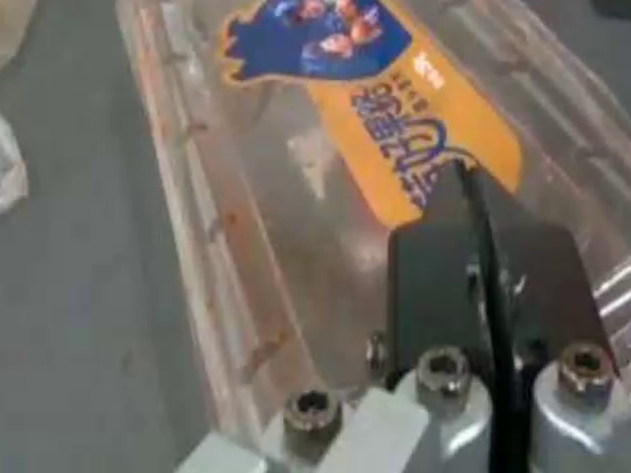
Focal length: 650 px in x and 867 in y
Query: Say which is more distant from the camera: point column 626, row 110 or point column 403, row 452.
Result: point column 626, row 110
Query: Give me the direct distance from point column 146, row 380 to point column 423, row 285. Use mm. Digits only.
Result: 92
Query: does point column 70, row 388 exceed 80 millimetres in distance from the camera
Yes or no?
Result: yes
